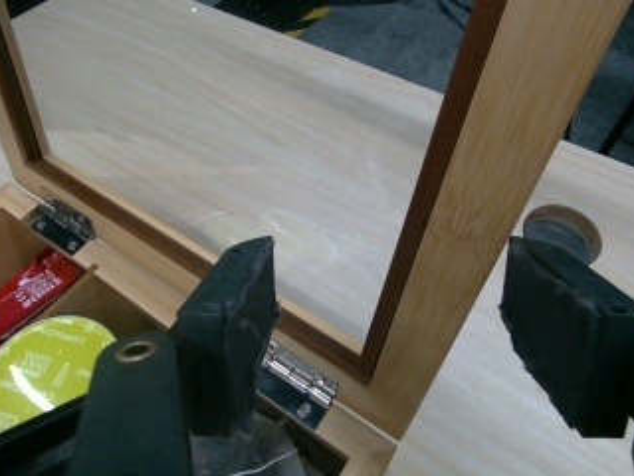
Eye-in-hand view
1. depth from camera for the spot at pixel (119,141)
Depth: 349 millimeters.
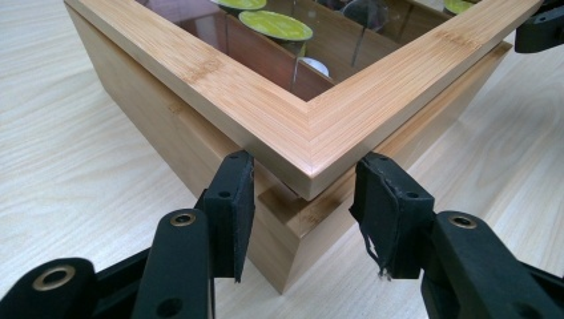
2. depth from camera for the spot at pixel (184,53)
Depth: 116 millimeters.
